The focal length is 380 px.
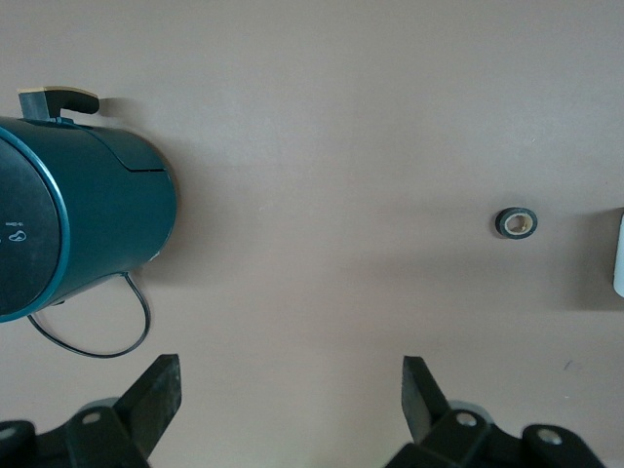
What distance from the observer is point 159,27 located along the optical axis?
0.57 metres

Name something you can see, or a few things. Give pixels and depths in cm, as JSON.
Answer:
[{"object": "black tape roll", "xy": [516, 222], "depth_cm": 58.6}, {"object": "large dark teal container", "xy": [78, 224], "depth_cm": 39.3}]

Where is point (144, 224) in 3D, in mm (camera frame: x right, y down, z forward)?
(-237, -19, 524)

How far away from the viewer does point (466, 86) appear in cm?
55.9

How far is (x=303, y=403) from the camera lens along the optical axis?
662 mm

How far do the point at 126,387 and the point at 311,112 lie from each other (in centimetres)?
58.1

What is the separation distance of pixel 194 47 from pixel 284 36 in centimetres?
13.9

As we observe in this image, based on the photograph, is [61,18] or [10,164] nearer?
[10,164]

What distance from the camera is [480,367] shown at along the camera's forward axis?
24.82 inches

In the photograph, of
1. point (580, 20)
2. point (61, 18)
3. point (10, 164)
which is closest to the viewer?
point (10, 164)

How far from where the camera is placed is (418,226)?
23.52 inches

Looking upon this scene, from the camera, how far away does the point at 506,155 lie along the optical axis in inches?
22.52

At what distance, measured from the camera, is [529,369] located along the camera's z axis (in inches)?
24.64

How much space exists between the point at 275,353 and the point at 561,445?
23.20 inches

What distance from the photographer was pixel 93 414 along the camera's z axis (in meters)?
0.11

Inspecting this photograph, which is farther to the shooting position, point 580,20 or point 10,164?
point 580,20

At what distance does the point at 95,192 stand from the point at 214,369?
376 millimetres

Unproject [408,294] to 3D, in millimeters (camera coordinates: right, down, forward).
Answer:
(152, 93, 617)
